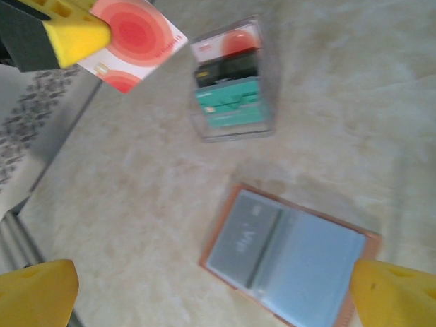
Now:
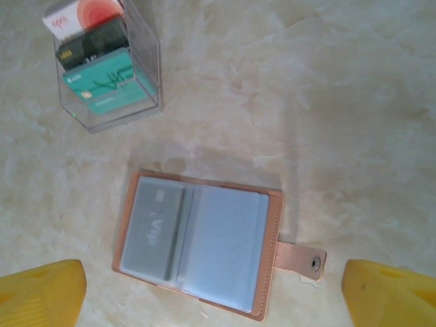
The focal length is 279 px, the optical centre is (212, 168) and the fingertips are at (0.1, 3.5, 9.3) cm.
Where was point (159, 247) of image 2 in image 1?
[246, 256]
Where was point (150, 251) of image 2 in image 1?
[237, 257]
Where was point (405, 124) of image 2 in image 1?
out of view
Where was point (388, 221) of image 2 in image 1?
out of view
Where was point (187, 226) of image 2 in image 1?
[277, 244]
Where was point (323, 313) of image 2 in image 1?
out of view
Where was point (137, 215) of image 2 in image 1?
[231, 222]
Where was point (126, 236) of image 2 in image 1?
[217, 238]
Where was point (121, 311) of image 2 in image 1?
[197, 303]
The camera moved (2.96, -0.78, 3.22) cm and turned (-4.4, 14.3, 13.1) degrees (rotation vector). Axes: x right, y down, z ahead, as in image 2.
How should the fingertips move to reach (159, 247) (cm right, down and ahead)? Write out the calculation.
In image 1: (246, 256)
Lens distortion: small
With the camera's turn undone = (246, 256) rotated by (4.4, -14.3, -13.1) degrees = (193, 231)
Parallax in x = 193 − 159 = 34 px
Pixels from centre = 193 − 212 = -19 px
Depth = (focal length × move right − pixels from centre × move ahead) / parallax = (279 × 2.96 − (-19) × 3.22) / 34 = (825.84 − (-61.18)) / 34 = 887.02 / 34 = 26.1 cm
Right of the camera = (x − centre x) × depth / focal length = (159 − 212) × 26.1 / 279 = -5.0 cm
Down from the camera = (y − centre y) × depth / focal length = (247 − 168) × 26.1 / 279 = 7.4 cm
From the fingertips = (right, down, depth) − fingertips = (-5.0, 7.4, 26.1) − (0.1, 3.5, 9.3) = (-5.1, 3.9, 16.8) cm
If I closed now, would that point be between the fingertips? no
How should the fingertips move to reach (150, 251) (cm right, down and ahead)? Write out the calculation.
In image 1: (237, 257)
Lens distortion: small
With the camera's turn undone = (237, 257) rotated by (4.4, -14.3, -13.1) degrees = (185, 234)
Parallax in x = 185 − 150 = 35 px
Pixels from centre = 185 − 212 = -27 px
Depth = (focal length × move right − pixels from centre × move ahead) / parallax = (279 × 2.96 − (-27) × 3.22) / 35 = (825.84 − (-86.94)) / 35 = 912.78 / 35 = 26.1 cm
Right of the camera = (x − centre x) × depth / focal length = (150 − 212) × 26.1 / 279 = -5.8 cm
Down from the camera = (y − centre y) × depth / focal length = (251 − 168) × 26.1 / 279 = 7.8 cm
From the fingertips = (right, down, depth) − fingertips = (-5.8, 7.8, 26.1) − (0.1, 3.5, 9.3) = (-5.9, 4.3, 16.8) cm
If I closed now, would that point be between the fingertips? no
